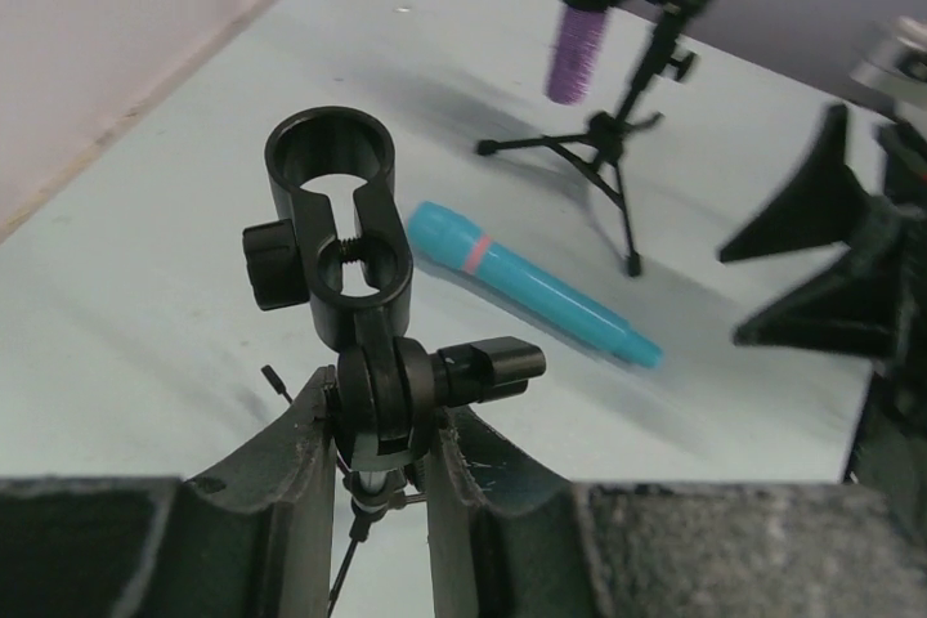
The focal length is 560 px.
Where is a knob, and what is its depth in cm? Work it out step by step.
Position in the image: (272, 254)
Edges: (264, 224), (284, 306)
Size in the image = √((284 - 264)² + (306 - 224)²) = 84 px
Actual size ≈ 1.8 cm
Depth = focal length × actual size / size in the image = 560 × 1.8 / 84 = 12.0 cm
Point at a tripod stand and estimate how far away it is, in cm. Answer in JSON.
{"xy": [609, 131], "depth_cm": 47.9}
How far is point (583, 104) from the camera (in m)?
0.587
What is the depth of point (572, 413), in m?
0.444
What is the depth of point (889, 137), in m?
0.311
